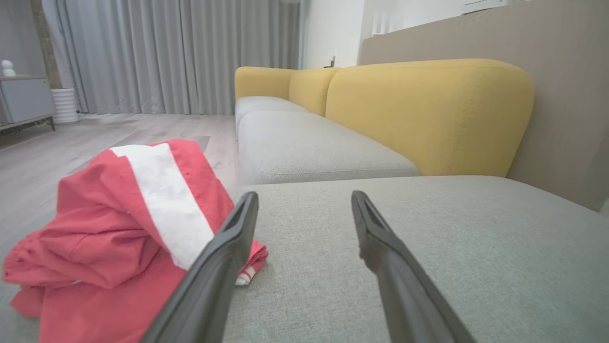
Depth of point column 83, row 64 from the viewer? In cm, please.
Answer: The distance from the camera to point column 83, row 64 is 274.3 centimeters.
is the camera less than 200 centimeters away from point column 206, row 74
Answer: No.
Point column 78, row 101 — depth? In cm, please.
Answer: From the lens, point column 78, row 101 is about 286.7 centimeters away.
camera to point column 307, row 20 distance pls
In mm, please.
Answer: From the lens, point column 307, row 20 is about 2934 millimeters away.
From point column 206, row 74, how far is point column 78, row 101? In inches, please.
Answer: Straight-line distance, point column 206, row 74 to point column 78, row 101: 65.3 inches.
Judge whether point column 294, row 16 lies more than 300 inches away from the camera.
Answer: No.
